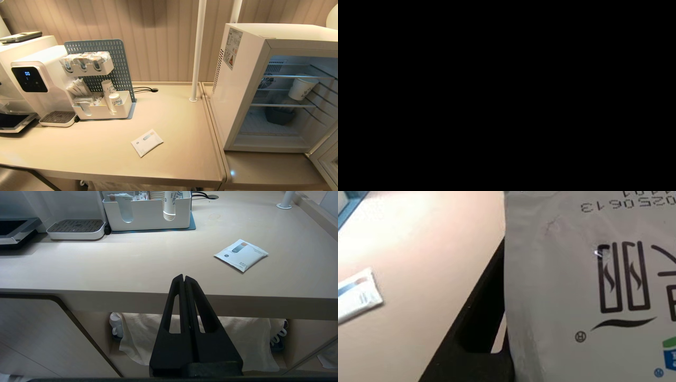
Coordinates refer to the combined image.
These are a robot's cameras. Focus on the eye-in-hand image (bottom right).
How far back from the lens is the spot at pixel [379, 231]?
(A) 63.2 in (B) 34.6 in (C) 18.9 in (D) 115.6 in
B
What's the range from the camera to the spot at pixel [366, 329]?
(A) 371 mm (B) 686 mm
B
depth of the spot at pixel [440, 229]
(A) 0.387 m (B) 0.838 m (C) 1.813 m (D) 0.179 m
B
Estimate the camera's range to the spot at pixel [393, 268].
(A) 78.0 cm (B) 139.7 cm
A
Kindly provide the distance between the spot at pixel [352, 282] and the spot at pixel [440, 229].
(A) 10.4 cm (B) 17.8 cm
B
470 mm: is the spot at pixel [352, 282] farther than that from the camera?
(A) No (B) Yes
B
